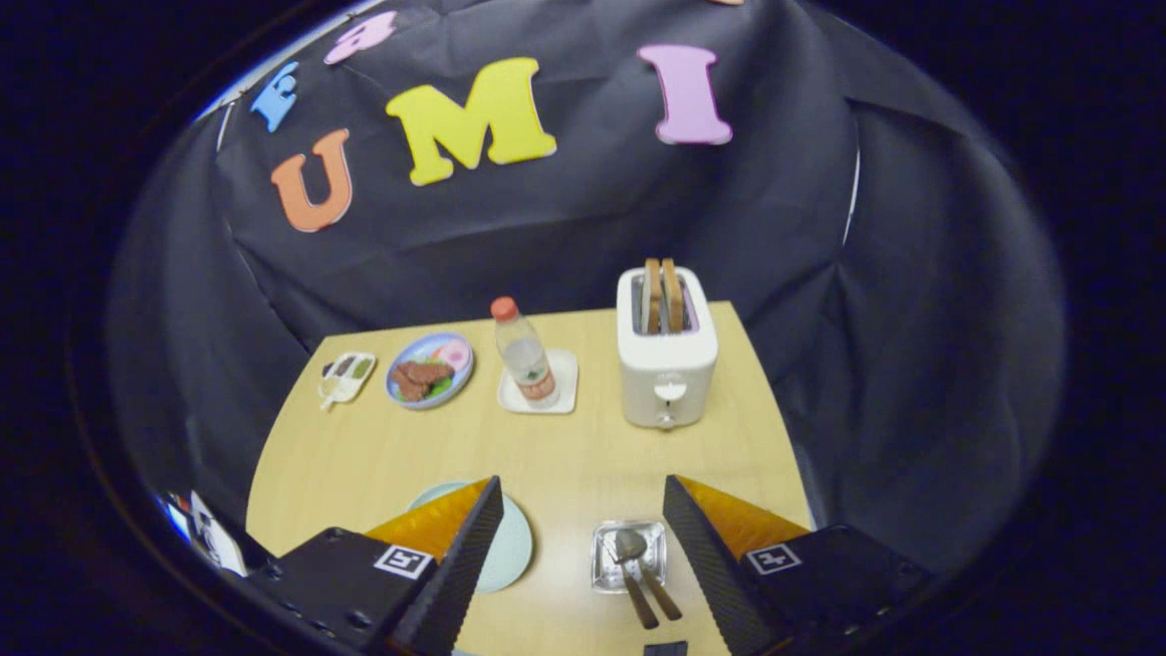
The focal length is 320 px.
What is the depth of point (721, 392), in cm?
49.7
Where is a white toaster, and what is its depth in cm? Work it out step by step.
Location: (668, 360)
Edges: (619, 350), (717, 343)
Apparent span = √((717 - 619)² + (350 - 343)²) = 98 px
Real span ≈ 11.5 cm
Distance = focal length · real span / apparent span = 320 · 11.5 / 98 = 37.6 cm
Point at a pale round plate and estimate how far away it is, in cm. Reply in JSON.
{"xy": [507, 561], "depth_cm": 31.7}
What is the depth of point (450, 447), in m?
0.473
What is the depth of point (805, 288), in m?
0.693
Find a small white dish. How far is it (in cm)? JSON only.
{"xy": [560, 357], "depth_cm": 59.4}
